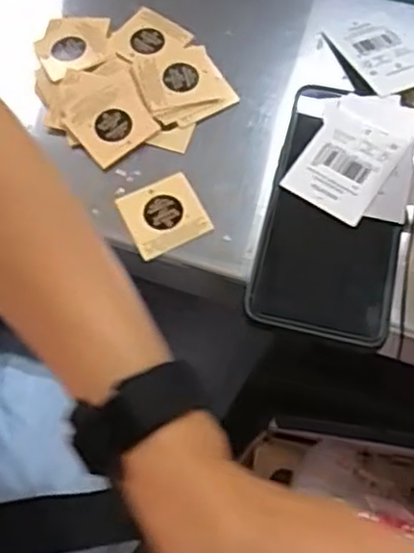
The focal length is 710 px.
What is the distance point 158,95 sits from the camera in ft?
1.441

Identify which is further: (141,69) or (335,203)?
(141,69)

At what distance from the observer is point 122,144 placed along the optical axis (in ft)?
1.414

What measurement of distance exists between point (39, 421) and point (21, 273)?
17.6cm

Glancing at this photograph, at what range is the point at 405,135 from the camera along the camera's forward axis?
414 mm

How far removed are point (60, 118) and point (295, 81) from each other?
0.495ft

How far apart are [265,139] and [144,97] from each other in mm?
81

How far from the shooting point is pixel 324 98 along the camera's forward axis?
42.7 centimetres

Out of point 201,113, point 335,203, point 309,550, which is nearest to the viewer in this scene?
point 309,550

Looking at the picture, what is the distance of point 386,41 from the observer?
0.454 meters

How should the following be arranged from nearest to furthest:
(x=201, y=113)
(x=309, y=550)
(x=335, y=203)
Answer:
(x=309, y=550) → (x=335, y=203) → (x=201, y=113)

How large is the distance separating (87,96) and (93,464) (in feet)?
0.775

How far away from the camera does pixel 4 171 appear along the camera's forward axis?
0.292m

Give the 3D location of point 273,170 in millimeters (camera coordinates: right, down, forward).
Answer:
(39, -63, 414)

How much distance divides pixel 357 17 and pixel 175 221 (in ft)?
0.642

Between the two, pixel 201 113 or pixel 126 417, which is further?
pixel 201 113

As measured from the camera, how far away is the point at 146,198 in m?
0.418

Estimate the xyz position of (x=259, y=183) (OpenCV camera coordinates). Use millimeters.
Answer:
(31, -55, 415)

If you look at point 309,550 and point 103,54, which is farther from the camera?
point 103,54

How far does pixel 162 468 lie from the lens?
0.283 m

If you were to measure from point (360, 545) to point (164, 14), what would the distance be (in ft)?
1.170

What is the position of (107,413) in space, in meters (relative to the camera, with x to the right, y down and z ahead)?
(-0.039, 0.052, 0.289)

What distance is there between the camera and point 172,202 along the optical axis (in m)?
0.415
